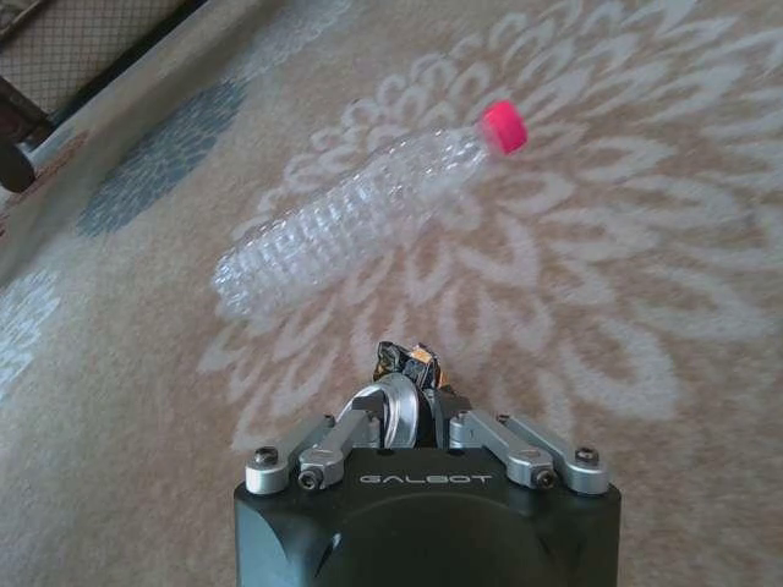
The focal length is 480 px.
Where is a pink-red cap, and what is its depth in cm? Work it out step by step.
Location: (503, 126)
Edges: (490, 105), (517, 149)
Span in the image = √((517 − 490)² + (149 − 105)²) = 52 px
True span ≈ 3.2 cm
Depth = focal length × true span ÷ span in the image = 480 × 3.2 ÷ 52 = 29.5 cm
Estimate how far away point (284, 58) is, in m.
0.76
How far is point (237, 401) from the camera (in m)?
0.34
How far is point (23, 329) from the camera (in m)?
0.65
